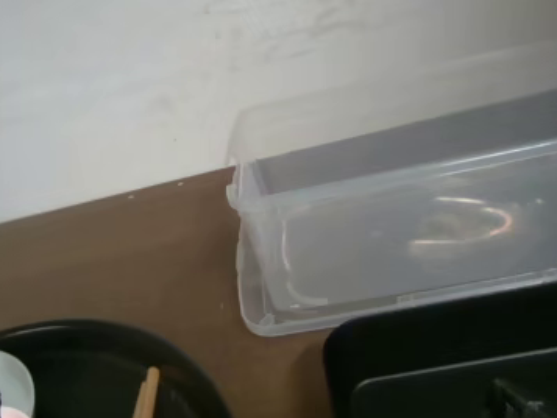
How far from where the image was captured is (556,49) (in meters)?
0.461

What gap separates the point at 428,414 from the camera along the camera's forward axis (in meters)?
0.273

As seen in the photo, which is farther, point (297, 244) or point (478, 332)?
point (297, 244)

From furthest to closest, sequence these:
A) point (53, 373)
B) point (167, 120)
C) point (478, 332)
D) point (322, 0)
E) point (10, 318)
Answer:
point (167, 120), point (322, 0), point (10, 318), point (53, 373), point (478, 332)

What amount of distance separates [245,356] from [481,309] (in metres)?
0.151

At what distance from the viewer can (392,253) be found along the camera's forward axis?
33.8cm

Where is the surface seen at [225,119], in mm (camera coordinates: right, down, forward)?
(-64, -106, 599)

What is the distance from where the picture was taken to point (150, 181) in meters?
0.627

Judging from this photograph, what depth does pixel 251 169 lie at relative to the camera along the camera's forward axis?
401 mm

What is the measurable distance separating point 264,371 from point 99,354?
12.9 centimetres

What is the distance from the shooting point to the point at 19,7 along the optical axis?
0.516m

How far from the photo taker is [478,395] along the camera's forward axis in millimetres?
277

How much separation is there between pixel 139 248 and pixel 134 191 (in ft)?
0.481

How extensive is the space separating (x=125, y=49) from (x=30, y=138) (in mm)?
160

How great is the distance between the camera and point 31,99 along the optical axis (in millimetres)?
562

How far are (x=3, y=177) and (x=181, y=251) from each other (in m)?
0.289

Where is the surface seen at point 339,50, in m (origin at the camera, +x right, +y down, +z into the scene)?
(0.067, -0.177, 0.577)

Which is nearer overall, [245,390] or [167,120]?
[245,390]

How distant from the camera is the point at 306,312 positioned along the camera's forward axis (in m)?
0.358

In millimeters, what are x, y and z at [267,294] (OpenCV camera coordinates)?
(-9, 63, 377)

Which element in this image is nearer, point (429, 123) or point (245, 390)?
point (245, 390)

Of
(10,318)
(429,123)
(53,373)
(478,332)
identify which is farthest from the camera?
(429,123)

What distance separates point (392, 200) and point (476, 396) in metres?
0.116
